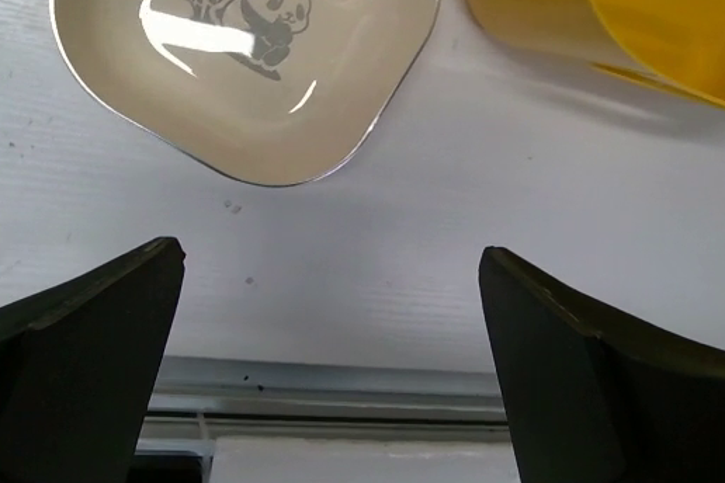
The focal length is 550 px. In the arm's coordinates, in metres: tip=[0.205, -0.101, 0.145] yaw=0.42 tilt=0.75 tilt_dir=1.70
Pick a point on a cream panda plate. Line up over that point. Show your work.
Cream panda plate: pixel (249, 4)
Where the gripper would land: (270, 180)
Error right in the picture ≈ -0.009 m
Error up in the picture ≈ 0.084 m
Picture right, in the arm's axes = (cos(yaw), sin(yaw)) = (cos(0.42), sin(0.42)) = (0.913, 0.408)
Picture up, in the arm's axes = (-sin(yaw), cos(yaw)) = (-0.408, 0.913)
Move = error right × picture right + error up × picture up = -0.009 × (0.913, 0.408) + 0.084 × (-0.408, 0.913) = (-0.042, 0.073) m
Target = tip + move = (0.205, -0.101) + (-0.042, 0.073) = (0.163, -0.028) m
Length of the move = √((-0.042)² + 0.073²) = 0.084 m
Lined up before moving (within 0.02 m)? 0.084 ≥ 0.02, so no
